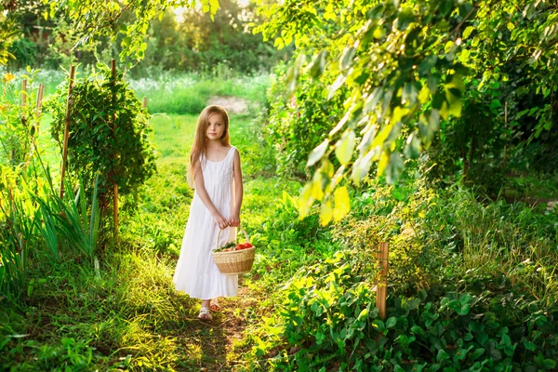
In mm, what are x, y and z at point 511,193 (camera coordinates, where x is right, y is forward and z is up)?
(2628, 7027, -90)

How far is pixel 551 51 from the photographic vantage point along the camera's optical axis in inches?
150

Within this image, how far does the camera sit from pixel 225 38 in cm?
2409

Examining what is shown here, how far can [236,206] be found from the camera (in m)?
4.30

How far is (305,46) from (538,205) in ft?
10.6

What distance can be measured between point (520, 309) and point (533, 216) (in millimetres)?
2202

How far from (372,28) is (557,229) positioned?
3425 mm

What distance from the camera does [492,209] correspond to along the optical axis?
17.1ft

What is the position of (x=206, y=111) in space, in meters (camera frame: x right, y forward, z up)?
(-0.50, 4.32, 0.52)

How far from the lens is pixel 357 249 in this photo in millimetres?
3680

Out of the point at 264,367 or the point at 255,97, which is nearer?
the point at 264,367

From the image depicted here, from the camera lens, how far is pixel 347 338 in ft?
11.0

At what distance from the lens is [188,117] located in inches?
548

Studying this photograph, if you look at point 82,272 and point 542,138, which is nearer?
point 82,272

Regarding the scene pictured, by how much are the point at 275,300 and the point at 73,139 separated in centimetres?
207

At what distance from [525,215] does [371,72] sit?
3.67m

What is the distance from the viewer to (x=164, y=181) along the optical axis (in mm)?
8125

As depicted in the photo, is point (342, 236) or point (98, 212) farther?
point (98, 212)

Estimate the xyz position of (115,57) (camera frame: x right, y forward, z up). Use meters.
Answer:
(-4.62, 17.58, 3.65)

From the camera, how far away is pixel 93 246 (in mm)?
4617

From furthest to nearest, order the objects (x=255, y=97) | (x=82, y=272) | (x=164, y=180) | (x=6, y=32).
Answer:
(x=255, y=97), (x=164, y=180), (x=82, y=272), (x=6, y=32)

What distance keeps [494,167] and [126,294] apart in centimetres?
408

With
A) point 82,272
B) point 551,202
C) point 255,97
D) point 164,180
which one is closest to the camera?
point 82,272
